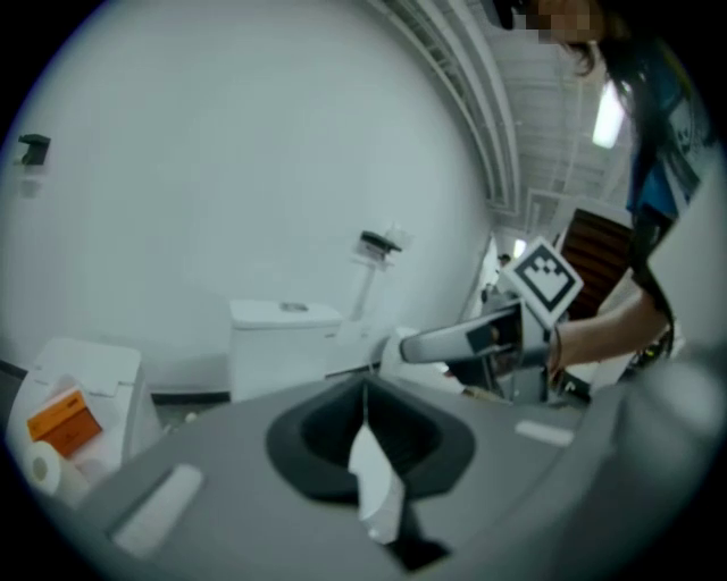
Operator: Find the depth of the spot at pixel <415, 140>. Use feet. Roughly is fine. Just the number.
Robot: 3
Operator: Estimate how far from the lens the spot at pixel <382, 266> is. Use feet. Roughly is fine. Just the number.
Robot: 4
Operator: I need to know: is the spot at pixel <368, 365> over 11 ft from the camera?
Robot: no
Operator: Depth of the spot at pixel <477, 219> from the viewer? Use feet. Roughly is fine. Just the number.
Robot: 7
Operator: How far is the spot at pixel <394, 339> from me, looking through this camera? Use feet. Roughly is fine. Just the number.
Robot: 4
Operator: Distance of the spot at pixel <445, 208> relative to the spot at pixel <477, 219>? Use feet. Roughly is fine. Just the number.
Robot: 4
